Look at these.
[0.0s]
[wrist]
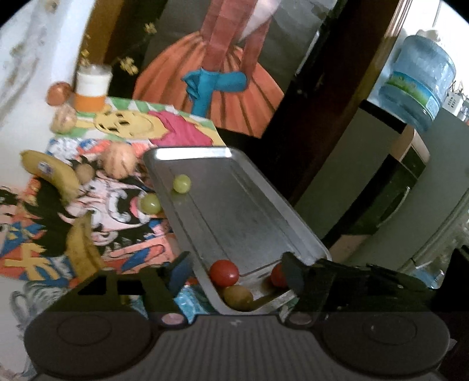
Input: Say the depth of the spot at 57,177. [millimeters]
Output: 193
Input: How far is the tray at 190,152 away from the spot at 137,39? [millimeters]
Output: 540
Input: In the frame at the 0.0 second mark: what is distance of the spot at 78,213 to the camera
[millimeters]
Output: 202
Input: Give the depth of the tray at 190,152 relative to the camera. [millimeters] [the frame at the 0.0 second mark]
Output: 380
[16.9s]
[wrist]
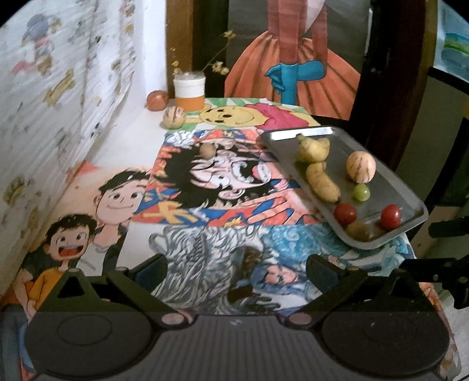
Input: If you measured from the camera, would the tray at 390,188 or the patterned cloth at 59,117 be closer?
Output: patterned cloth
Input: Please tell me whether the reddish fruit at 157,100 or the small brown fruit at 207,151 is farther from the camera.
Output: reddish fruit
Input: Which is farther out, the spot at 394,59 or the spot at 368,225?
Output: spot at 394,59
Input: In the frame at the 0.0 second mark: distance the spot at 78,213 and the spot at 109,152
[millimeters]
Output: 93
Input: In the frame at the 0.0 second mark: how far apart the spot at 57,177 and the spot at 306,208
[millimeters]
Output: 881
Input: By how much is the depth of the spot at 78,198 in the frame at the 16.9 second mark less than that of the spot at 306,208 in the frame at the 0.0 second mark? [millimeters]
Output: 653
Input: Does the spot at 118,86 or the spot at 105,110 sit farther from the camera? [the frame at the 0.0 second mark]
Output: spot at 118,86
